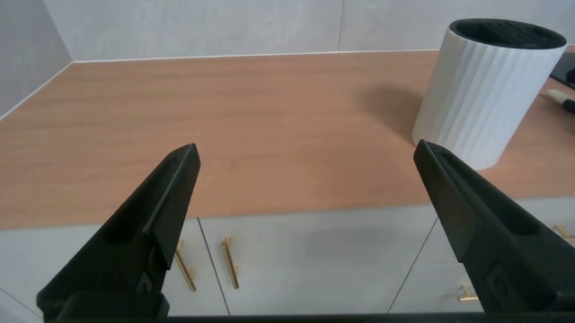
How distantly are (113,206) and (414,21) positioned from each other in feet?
2.96

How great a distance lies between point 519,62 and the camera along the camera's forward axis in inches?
14.60

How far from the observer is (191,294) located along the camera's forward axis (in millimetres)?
612

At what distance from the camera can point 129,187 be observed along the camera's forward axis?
445 millimetres

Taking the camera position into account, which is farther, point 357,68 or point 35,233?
point 357,68

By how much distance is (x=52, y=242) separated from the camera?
0.43 m

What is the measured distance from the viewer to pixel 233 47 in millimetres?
858

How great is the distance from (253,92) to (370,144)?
1.009ft

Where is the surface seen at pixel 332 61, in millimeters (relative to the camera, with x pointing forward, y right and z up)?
(847, 134, 298)

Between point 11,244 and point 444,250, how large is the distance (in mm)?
750

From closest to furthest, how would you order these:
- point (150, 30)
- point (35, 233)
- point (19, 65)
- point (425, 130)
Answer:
point (35, 233)
point (425, 130)
point (19, 65)
point (150, 30)

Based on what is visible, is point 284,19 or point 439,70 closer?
point 439,70

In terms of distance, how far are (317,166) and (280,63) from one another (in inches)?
17.94

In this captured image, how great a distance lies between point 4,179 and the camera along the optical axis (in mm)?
461

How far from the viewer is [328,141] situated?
543 mm

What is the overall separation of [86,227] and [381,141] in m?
0.49

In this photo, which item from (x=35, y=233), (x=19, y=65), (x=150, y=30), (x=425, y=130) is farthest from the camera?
(x=150, y=30)

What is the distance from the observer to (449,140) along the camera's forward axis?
1.534ft

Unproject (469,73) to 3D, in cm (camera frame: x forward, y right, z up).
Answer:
(40.6, 25.6, 12.8)

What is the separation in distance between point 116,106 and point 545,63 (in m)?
0.76

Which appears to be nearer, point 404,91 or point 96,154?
point 96,154

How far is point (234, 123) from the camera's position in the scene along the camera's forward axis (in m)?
0.59

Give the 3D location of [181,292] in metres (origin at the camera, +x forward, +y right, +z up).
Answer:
(0.602, -0.217, -0.267)
